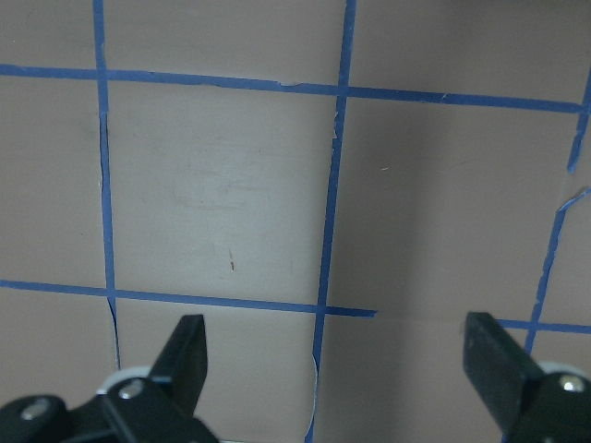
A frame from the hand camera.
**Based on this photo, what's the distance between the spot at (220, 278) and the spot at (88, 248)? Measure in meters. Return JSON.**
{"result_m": 0.148}

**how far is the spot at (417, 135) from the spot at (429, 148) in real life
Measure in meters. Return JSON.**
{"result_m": 0.018}

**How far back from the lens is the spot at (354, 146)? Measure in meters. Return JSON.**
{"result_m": 0.435}

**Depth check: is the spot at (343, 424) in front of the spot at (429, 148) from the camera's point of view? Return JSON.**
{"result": false}

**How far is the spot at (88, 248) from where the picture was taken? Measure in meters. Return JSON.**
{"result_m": 0.473}

